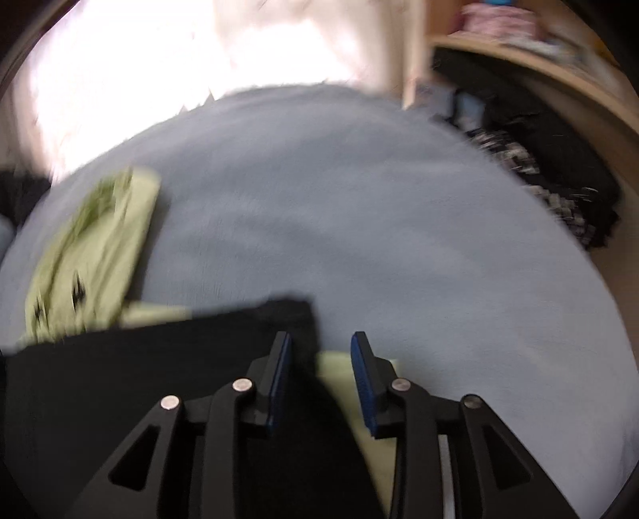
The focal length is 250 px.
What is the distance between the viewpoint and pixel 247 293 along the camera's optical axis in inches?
7.28

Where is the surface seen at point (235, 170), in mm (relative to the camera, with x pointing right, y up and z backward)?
(-118, 145, -303)

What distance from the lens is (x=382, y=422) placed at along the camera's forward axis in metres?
0.065

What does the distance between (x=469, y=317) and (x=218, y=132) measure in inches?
21.12

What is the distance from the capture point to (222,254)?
0.211 metres

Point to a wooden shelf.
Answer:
[539, 68]

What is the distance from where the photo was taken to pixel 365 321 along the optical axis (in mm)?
165

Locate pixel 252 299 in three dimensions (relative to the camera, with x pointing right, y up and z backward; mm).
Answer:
(-52, -18, -181)

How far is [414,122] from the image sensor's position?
0.406m

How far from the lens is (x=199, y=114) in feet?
1.929

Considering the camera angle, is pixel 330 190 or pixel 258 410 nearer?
pixel 258 410

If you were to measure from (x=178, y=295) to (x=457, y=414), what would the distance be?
21.0 cm

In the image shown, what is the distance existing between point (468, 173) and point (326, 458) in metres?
0.371

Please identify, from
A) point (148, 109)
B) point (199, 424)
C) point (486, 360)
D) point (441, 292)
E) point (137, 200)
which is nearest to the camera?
point (199, 424)

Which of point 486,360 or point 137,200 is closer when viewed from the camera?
point 486,360

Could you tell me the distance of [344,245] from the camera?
20.8cm

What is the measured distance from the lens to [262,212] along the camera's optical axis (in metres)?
0.243

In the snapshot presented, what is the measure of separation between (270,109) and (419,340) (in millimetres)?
590
